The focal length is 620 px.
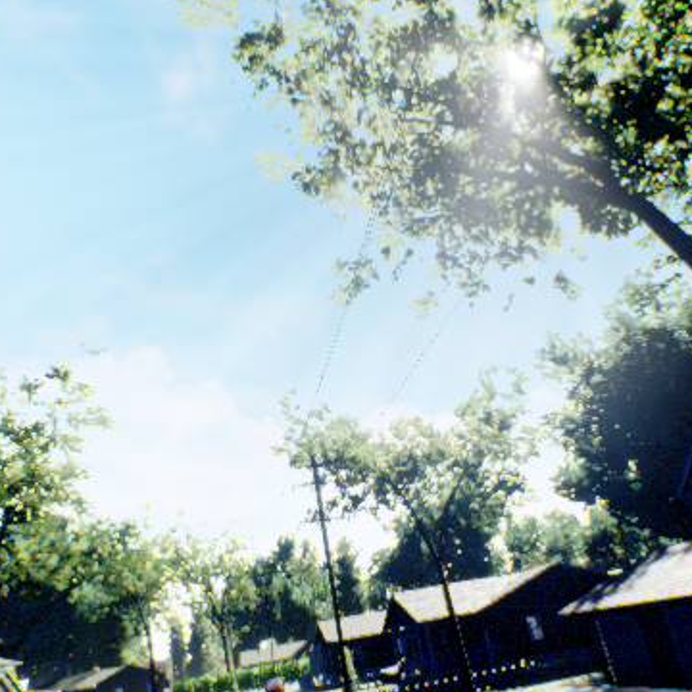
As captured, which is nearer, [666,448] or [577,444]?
[666,448]

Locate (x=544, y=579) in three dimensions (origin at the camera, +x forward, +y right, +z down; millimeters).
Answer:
(42548, 14045, 16587)

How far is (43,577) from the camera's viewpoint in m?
36.2

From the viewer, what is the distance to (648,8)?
465 inches

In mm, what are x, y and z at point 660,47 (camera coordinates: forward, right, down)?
(11769, 5860, -5524)

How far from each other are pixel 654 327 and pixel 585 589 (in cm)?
2400

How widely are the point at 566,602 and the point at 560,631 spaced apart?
2005mm

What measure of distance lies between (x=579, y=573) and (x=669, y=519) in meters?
11.5

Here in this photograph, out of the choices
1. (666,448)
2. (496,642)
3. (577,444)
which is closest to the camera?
(496,642)

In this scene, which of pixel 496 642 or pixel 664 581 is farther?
pixel 496 642

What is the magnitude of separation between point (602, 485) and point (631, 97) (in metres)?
45.8

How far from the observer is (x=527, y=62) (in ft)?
37.6

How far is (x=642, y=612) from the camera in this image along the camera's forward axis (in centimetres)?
2601

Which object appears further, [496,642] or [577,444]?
[577,444]

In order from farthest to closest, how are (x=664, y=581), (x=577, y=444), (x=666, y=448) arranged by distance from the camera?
(x=577, y=444) → (x=666, y=448) → (x=664, y=581)

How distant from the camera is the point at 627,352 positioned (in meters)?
54.4

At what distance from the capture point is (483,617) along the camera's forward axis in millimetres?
42863

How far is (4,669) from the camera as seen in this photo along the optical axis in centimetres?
4700

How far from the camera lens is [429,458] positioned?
37769 mm

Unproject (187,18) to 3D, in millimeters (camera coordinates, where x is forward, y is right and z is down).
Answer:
(11785, -2946, -6052)

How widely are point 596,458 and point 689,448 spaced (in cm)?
3347

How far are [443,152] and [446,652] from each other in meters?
49.8

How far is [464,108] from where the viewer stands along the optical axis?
10.7 m
